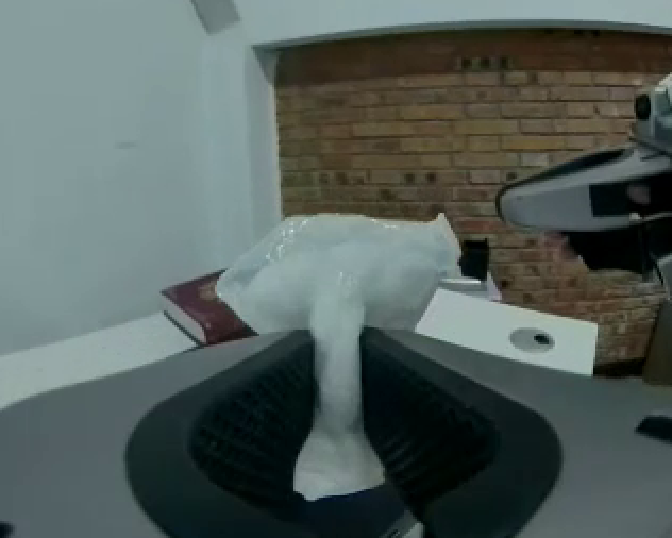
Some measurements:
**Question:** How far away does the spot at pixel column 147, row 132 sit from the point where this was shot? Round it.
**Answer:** 84 cm.

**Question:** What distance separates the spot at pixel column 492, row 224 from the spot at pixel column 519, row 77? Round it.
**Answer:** 61 cm.

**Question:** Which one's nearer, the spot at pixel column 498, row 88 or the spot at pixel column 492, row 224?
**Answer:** The spot at pixel column 498, row 88.

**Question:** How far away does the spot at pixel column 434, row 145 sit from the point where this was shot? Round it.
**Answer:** 118 cm.

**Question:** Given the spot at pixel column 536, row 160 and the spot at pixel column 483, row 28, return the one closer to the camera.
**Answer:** The spot at pixel column 483, row 28.

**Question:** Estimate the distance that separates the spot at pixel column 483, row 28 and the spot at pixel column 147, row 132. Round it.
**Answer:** 127 cm.

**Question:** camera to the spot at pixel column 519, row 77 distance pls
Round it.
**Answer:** 100 cm.

